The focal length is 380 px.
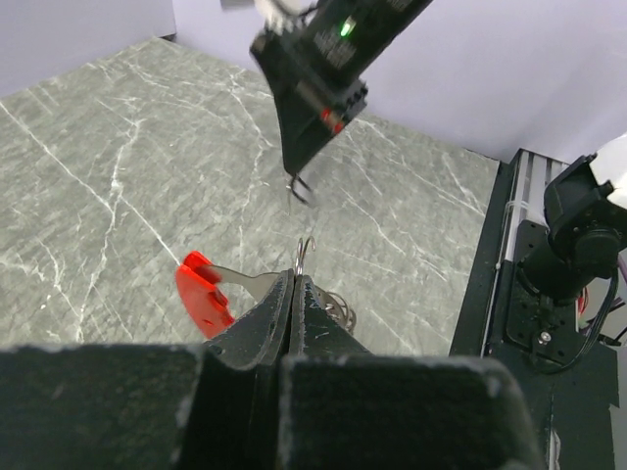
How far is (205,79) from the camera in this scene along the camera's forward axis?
2.212 feet

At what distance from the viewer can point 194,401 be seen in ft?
0.115

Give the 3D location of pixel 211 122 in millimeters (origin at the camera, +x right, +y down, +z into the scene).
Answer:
(-156, -177, 589)

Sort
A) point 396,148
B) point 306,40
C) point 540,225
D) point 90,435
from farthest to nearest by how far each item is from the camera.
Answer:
point 396,148 → point 540,225 → point 306,40 → point 90,435

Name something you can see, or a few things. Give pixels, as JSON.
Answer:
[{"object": "keyring", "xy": [247, 280]}]

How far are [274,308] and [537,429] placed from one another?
0.343 meters

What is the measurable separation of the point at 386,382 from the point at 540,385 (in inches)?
16.20

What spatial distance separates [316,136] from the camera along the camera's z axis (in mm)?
339

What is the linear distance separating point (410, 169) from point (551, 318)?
27.3cm

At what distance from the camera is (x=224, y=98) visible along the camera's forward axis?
2.100 ft

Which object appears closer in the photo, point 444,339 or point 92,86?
point 444,339

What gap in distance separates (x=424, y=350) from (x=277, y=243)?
0.195 meters

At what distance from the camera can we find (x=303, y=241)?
450 mm

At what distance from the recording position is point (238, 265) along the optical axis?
417 mm

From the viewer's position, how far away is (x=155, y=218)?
0.446 m

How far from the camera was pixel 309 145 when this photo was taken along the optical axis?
348 millimetres

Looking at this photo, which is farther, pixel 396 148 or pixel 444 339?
pixel 396 148

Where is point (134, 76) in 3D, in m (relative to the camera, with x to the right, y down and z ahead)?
(-0.304, -0.275, 0.652)
